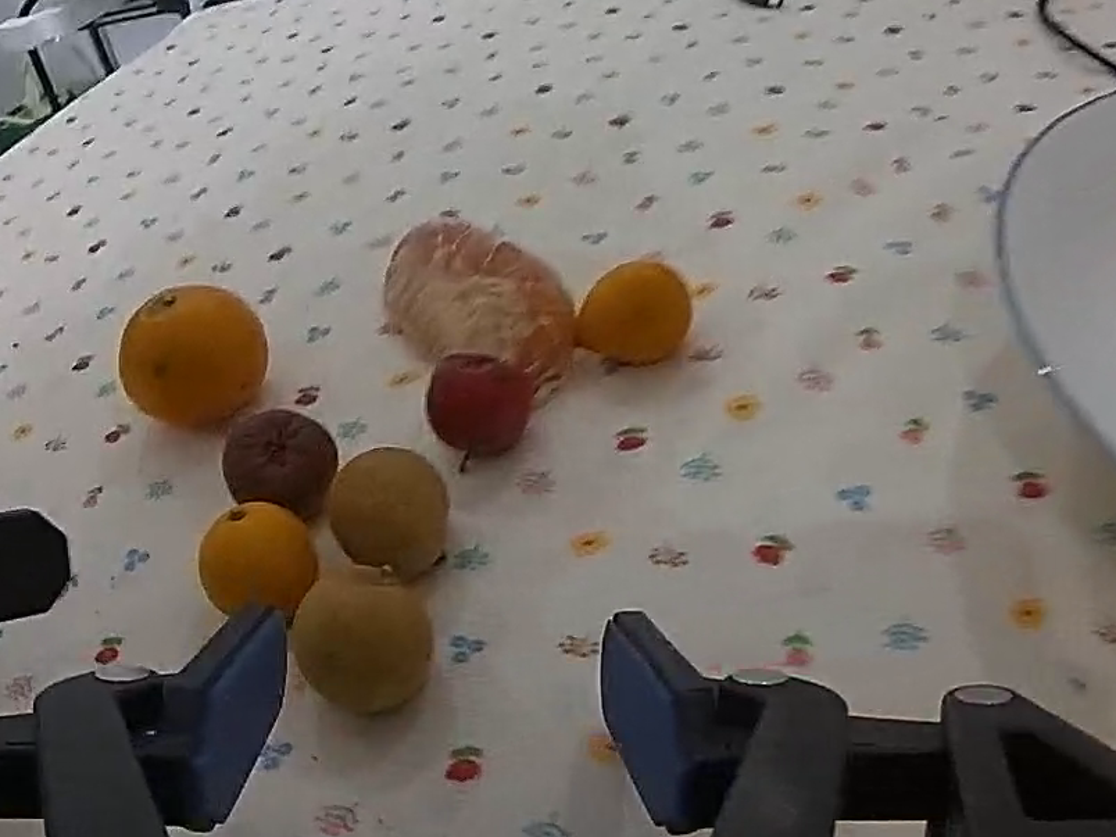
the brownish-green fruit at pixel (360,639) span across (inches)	1.1
